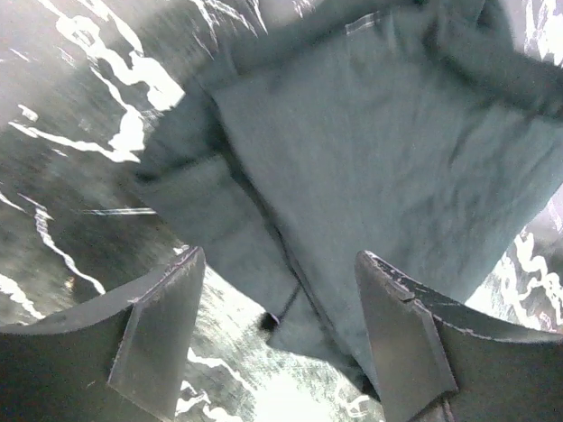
**Question:** is pixel (52, 136) further away than 0.09 m from cam
Answer yes or no.
**Answer:** yes

**Question:** Is pixel (150, 364) nearer than 0.046 m to the camera or not? Answer yes or no.
**Answer:** no

**Question:** Tell me if pixel (343, 222) is beyond 0.1 m from the camera. Answer yes or no.
**Answer:** yes

